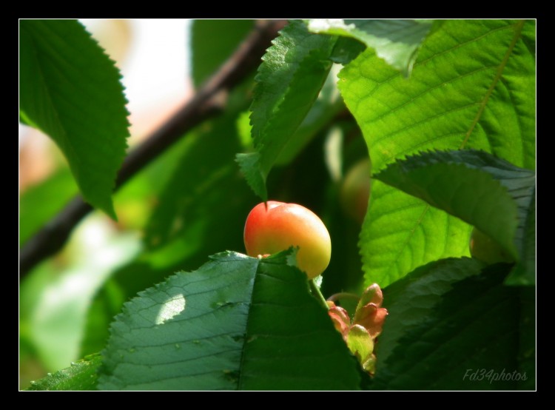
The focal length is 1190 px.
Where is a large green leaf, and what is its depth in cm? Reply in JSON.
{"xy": [439, 118], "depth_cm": 27.4}
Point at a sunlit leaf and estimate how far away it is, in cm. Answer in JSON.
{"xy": [227, 332], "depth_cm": 23.1}
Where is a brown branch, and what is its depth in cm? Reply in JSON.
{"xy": [157, 140], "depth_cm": 42.8}
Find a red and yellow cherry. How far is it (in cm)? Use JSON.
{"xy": [288, 234], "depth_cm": 25.7}
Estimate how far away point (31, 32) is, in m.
0.299
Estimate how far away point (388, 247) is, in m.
0.285
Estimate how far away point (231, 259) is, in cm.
25.0
